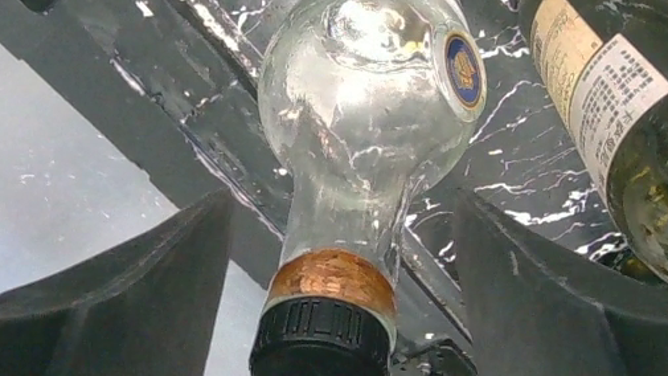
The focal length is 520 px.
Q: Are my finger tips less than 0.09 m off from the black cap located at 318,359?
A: yes
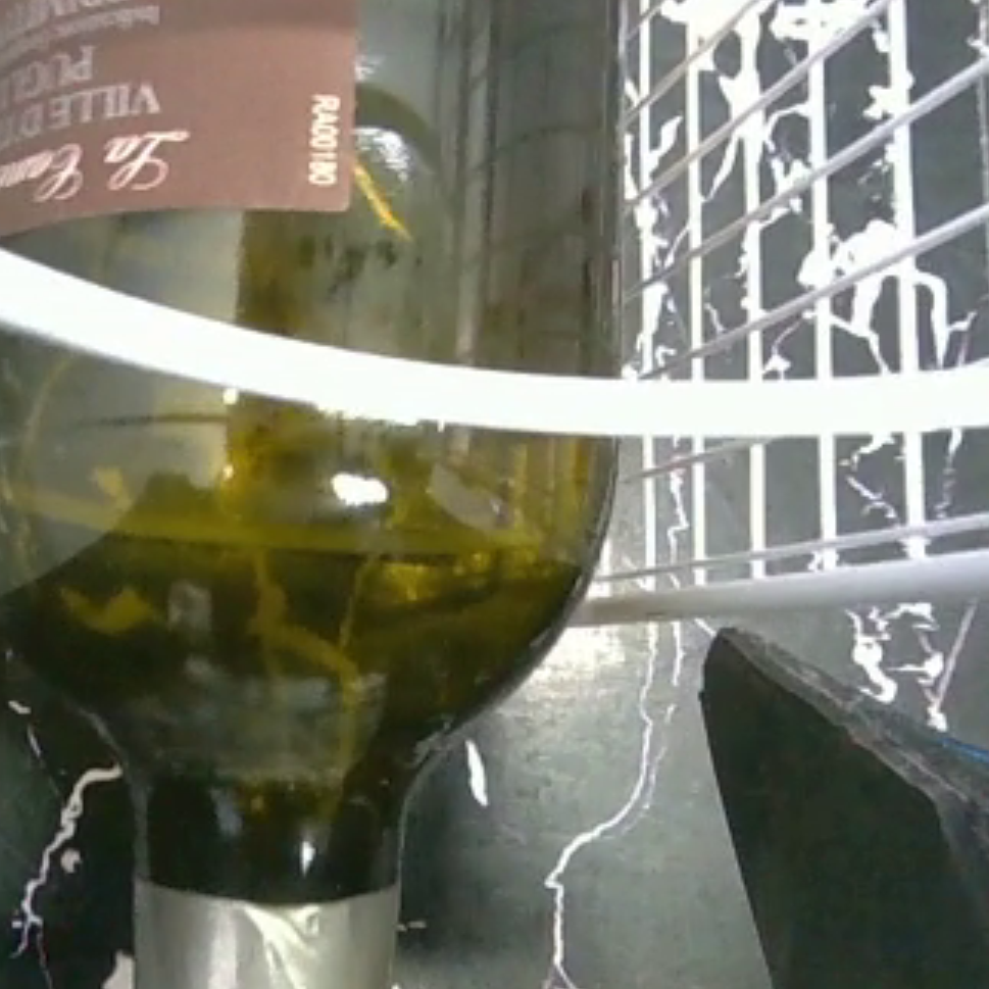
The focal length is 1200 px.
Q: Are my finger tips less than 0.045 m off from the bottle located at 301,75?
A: no
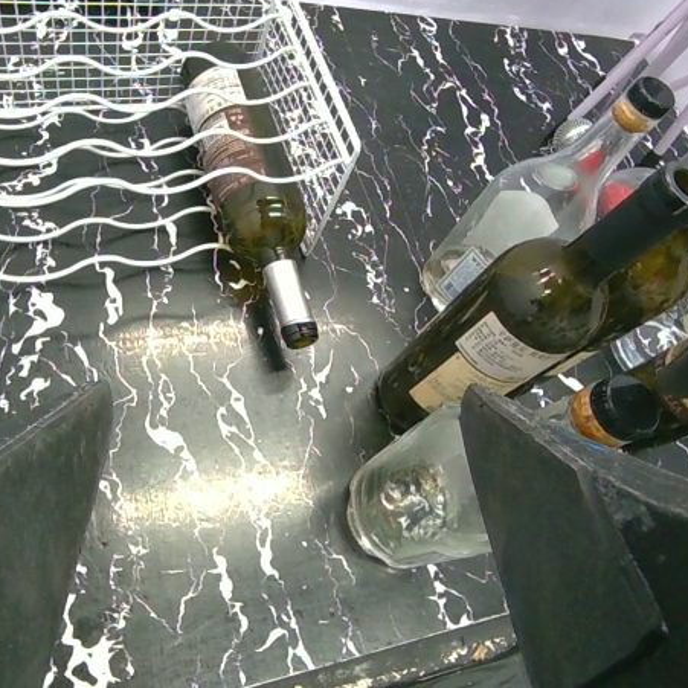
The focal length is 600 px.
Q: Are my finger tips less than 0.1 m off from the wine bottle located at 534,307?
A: no
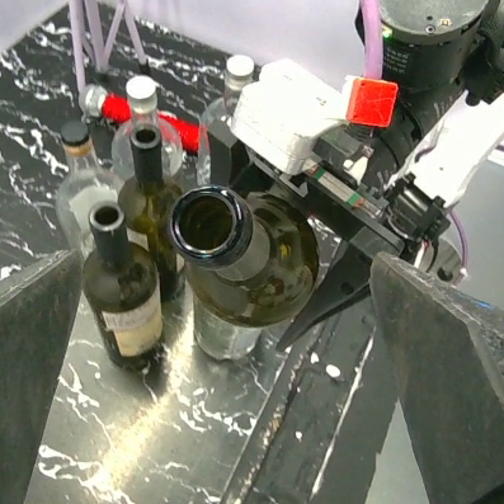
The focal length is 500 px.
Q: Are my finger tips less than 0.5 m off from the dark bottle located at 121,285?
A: yes
